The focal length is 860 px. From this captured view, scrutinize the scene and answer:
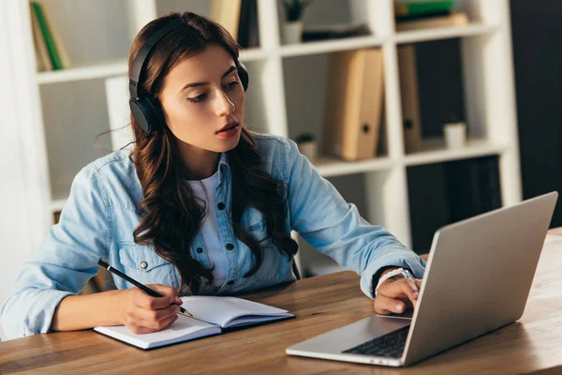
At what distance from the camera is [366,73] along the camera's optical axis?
10.4ft

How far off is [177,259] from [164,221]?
0.09m

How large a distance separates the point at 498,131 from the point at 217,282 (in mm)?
1866

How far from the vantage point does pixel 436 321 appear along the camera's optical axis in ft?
4.01

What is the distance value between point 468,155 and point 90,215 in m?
1.88

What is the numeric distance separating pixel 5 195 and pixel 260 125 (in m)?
0.94

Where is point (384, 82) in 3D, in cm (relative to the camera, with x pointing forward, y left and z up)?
(321, -39, 39)

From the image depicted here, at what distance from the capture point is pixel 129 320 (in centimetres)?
151

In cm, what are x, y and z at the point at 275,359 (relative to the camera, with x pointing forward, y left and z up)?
(131, 1, -26)

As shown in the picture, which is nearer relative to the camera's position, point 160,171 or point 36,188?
point 160,171

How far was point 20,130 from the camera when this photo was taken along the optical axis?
2.95 meters

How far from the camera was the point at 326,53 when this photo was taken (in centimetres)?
354

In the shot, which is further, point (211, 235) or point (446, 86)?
point (446, 86)

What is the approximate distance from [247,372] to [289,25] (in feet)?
6.83

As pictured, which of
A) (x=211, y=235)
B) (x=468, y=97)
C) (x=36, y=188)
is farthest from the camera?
(x=468, y=97)

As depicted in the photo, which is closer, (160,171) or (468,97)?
(160,171)

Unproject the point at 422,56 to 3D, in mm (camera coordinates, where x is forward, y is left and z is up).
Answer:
(3621, -598, 550)

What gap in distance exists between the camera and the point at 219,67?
180 cm

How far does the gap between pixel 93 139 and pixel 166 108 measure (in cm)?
158

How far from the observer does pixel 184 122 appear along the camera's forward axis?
5.93 ft

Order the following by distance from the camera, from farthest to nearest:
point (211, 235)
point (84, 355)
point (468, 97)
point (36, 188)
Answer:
point (468, 97) → point (36, 188) → point (211, 235) → point (84, 355)

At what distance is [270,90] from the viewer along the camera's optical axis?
10.2ft

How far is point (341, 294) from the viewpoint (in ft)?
5.55
